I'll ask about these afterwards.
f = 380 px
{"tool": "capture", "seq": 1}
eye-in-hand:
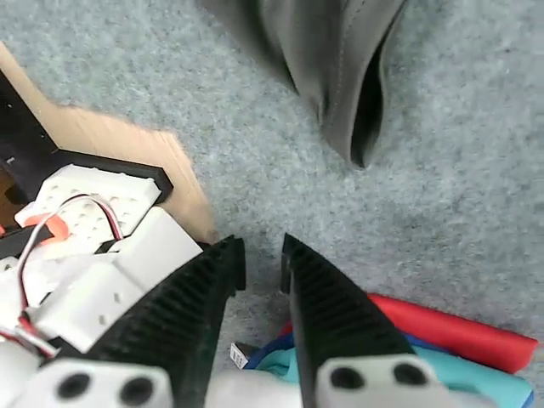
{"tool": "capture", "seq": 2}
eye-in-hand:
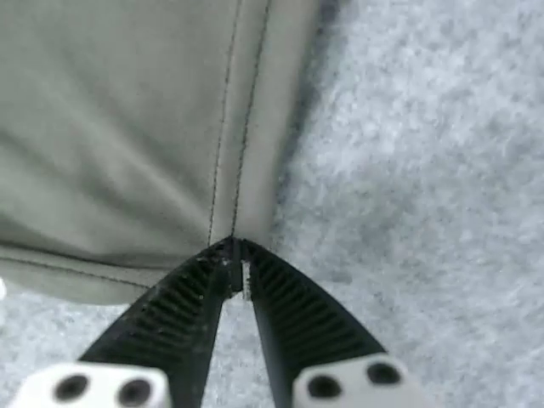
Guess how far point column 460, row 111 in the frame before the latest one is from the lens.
I'd say 160 mm.
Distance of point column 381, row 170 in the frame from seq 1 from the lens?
Point column 381, row 170 in the frame from seq 1 sits about 179 mm away.
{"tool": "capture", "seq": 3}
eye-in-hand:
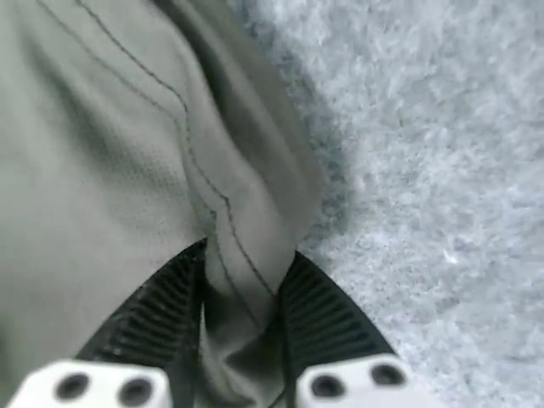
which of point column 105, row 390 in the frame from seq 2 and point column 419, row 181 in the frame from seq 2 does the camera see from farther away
Point column 419, row 181 in the frame from seq 2 is further away.
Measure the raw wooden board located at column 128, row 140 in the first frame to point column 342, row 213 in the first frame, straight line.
Estimated: 113 mm.
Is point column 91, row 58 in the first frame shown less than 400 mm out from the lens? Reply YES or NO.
YES
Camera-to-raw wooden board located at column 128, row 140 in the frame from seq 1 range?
I'd say 193 mm.
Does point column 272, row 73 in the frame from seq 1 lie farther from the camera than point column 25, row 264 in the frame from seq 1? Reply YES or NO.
NO
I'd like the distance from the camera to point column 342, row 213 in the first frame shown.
Estimated at 194 mm.
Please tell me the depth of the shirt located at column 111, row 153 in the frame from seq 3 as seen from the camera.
It's about 118 mm away.
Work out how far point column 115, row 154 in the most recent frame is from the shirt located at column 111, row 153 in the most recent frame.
1 mm or so.
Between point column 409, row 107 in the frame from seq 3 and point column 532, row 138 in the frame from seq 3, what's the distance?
32 mm or so.
